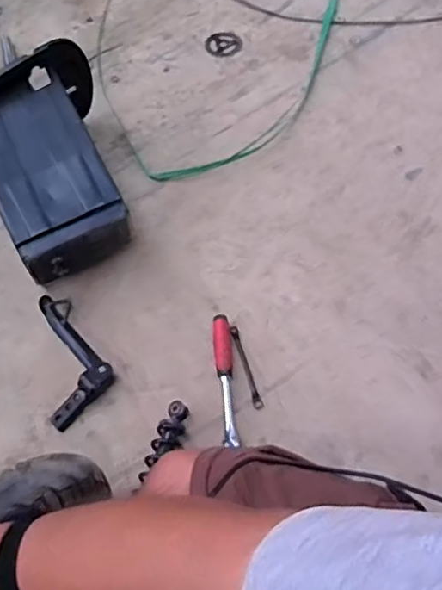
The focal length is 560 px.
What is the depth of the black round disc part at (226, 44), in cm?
136.8
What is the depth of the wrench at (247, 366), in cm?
90.6
